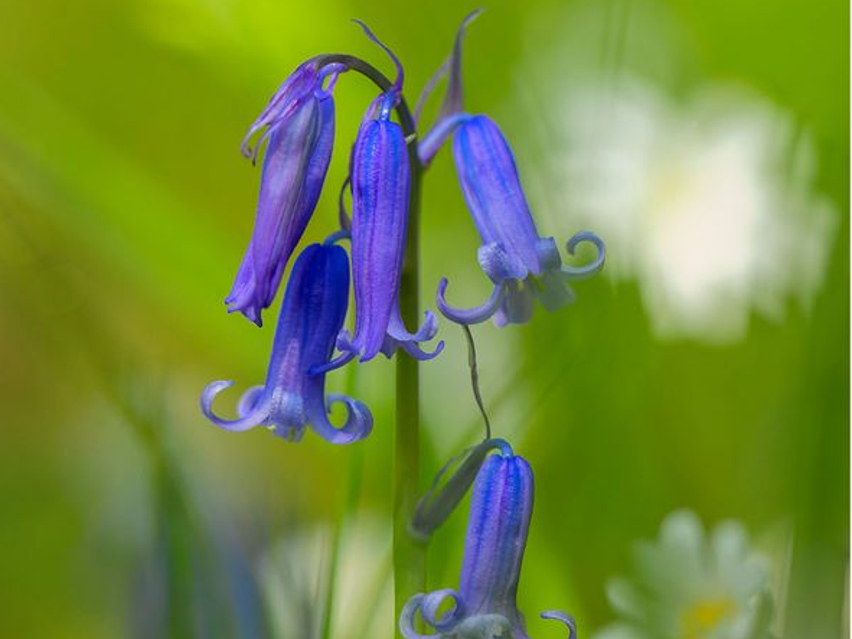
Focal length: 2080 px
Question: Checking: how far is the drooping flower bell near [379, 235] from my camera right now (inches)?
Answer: 6.0 inches.

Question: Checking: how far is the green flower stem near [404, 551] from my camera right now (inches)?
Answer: 6.1 inches.

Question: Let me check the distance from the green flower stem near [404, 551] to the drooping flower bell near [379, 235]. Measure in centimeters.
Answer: 2.4 centimeters.

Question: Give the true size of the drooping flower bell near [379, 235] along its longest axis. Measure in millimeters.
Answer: 23 millimeters.

